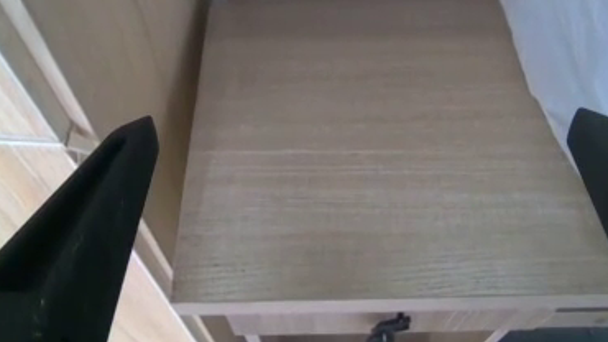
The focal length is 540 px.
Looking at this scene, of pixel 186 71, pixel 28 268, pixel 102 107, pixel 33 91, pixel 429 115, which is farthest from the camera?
pixel 186 71

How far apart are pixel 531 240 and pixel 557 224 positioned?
0.027 metres

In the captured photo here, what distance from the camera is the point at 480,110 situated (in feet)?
1.540

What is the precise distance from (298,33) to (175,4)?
116 millimetres

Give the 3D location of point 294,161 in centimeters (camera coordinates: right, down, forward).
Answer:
(-0.9, -0.7, 43.9)

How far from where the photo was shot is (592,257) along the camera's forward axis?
40.0 cm

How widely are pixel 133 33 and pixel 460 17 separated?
316 mm

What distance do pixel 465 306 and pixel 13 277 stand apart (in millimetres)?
359

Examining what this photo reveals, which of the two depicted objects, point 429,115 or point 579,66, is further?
point 429,115

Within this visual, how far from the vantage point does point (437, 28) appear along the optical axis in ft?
1.715

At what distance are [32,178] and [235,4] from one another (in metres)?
0.272

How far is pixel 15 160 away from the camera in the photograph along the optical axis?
335 mm

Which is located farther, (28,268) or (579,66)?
(579,66)

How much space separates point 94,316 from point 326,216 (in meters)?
0.322

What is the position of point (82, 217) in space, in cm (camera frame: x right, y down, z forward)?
(-3.9, 0.8, 9.5)

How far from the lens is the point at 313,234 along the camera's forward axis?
0.406 metres

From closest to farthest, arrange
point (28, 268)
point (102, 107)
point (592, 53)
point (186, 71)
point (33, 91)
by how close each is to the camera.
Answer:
point (28, 268) → point (33, 91) → point (102, 107) → point (592, 53) → point (186, 71)

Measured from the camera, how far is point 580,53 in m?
0.410

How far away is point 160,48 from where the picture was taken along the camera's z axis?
45.3 cm

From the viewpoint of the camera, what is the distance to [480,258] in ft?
1.303

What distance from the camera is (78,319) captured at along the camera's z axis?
89mm

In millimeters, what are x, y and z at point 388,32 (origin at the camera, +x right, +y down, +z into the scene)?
(79, -133, 519)

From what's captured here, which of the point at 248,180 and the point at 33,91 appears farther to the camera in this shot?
the point at 248,180
